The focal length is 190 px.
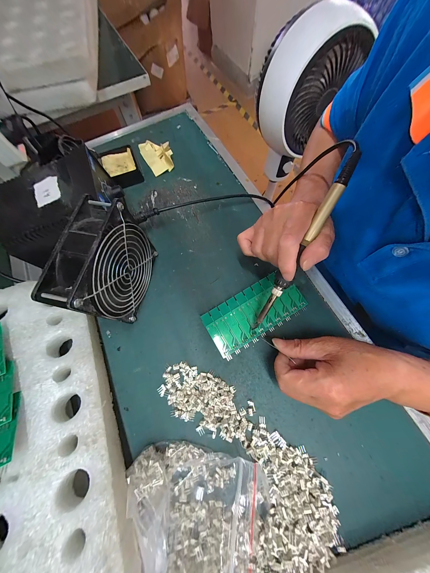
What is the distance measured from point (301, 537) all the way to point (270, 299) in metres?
0.232

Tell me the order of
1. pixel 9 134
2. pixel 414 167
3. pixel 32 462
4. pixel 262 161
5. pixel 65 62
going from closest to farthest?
pixel 414 167, pixel 32 462, pixel 9 134, pixel 65 62, pixel 262 161

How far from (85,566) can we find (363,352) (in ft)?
0.969

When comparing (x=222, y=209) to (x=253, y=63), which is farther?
(x=253, y=63)

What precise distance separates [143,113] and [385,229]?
1715 millimetres

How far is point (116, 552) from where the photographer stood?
0.148m

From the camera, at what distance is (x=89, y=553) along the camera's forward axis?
0.490 feet

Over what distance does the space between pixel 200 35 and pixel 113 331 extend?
2.710 metres

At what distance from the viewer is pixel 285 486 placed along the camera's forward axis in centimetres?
19.6

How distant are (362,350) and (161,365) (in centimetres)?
23.4

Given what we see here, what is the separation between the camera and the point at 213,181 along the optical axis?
34.2 cm

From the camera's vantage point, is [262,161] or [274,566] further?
[262,161]

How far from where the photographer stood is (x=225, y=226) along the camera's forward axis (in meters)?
0.315

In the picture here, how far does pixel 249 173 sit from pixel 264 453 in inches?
60.60

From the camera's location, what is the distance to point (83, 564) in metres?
0.146

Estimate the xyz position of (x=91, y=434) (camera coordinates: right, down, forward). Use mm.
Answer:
(-125, 150, 188)

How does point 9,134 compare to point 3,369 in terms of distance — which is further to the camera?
point 9,134

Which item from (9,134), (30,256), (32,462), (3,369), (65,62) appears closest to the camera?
(32,462)

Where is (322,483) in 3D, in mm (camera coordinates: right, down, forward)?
(117, 213, 202)

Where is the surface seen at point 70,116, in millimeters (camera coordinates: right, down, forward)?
(-354, -416, 455)

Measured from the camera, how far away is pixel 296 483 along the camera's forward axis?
0.199 metres

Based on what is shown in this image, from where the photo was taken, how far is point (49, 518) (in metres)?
0.158

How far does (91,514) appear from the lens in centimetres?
16.0
